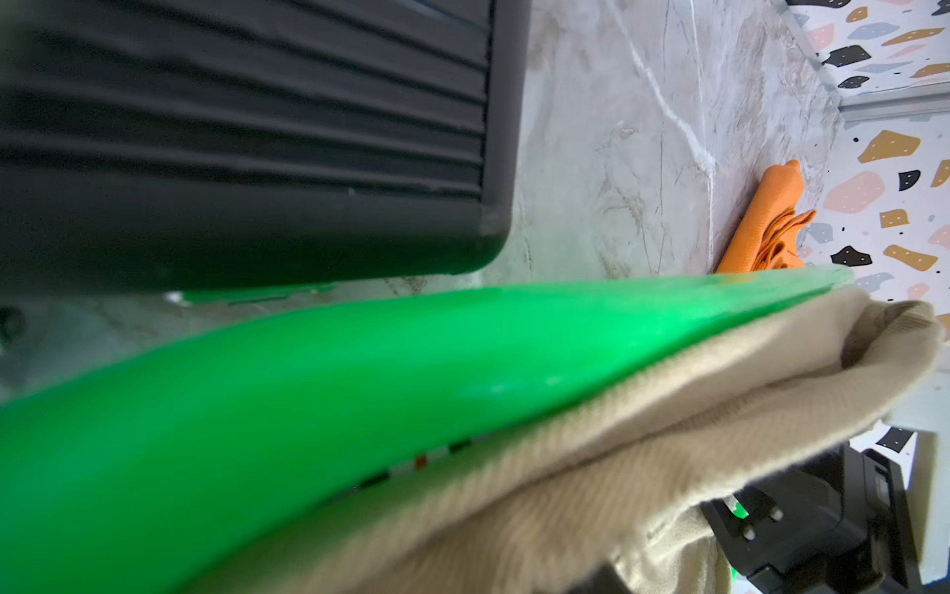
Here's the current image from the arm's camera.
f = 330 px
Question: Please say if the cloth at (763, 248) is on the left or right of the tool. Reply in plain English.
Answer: Right, no doubt.

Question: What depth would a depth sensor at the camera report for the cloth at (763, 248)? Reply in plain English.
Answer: It's about 0.317 m away.

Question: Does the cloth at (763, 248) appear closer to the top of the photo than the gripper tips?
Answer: Yes.

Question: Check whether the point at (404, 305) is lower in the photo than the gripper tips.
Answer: No.

